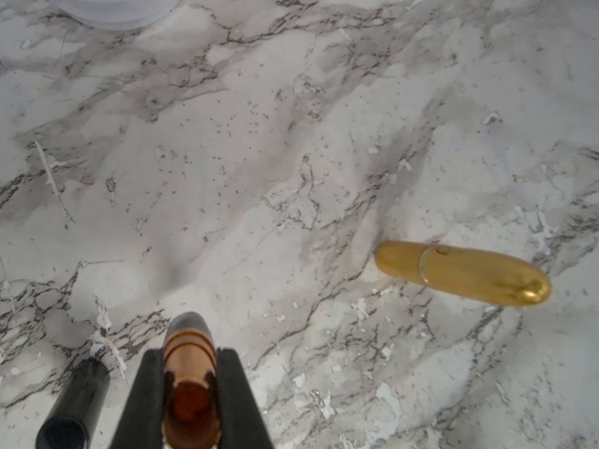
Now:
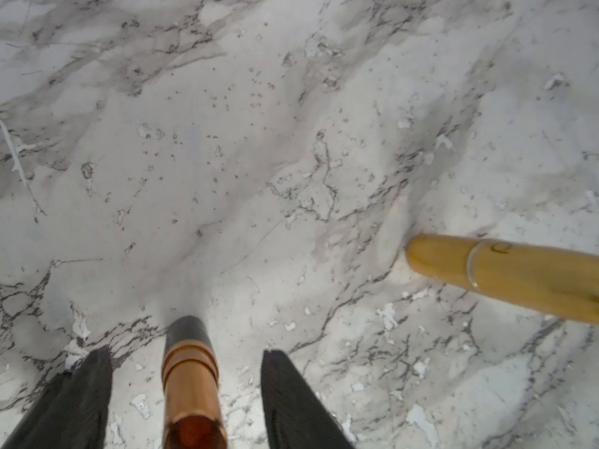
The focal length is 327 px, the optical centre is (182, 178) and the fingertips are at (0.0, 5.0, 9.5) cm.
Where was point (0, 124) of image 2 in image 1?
[36, 143]
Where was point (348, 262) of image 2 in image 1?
[328, 264]
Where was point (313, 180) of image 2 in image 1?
[299, 195]
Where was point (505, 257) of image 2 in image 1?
[446, 258]
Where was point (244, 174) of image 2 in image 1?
[243, 190]
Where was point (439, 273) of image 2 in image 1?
[400, 272]
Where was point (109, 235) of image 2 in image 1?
[129, 240]
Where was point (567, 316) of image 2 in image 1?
[489, 302]
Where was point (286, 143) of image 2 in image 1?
[278, 164]
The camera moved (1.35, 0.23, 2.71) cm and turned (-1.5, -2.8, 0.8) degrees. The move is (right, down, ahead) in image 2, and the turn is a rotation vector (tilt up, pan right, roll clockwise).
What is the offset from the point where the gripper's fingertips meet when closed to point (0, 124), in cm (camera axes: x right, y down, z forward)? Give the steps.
Match in image 1: (36, 143)
Lens distortion: small
Corrected for the turn = (36, 143) rotated by (1.5, 2.8, -0.8) degrees = (54, 137)
Shift in x = 54 - 0 = 54 px
Pixels from centre = 54 - 182 = -128 px
Depth = (focal length * move right - pixels from centre * move ahead) / shift = (327 * 1.35 - (-128) * 2.71) / 54 = (441.45 - (-346.88)) / 54 = 788.33 / 54 = 14.6 cm
Right of the camera = (x - centre x) * depth / focal length = (0 - 182) * 14.6 / 327 = -8.1 cm
Down from the camera = (y - centre y) * depth / focal length = (124 - 178) * 14.6 / 327 = -2.4 cm
Offset = (right, down, depth) - fingertips = (-8.1, -2.4, 14.6) - (0.0, 5.0, 9.5) = (-8.1, -7.4, 5.1) cm
Between the fingers? no
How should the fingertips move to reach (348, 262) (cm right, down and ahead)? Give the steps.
Match in image 1: (328, 264)
Lens distortion: small
Corrected for the turn = (328, 264) rotated by (1.5, 2.8, -0.8) degrees = (348, 255)
Shift in y = 255 - 262 = -7 px, too small to triangulate
Estimated depth ~ 14.6 cm
Right of the camera ~ 7.4 cm
Down from the camera ~ 3.5 cm
Offset = (right, down, depth) - fingertips = (7.4, 3.5, 14.6) - (0.0, 5.0, 9.5) = (7.4, -1.5, 5.1) cm
Between the fingers? no
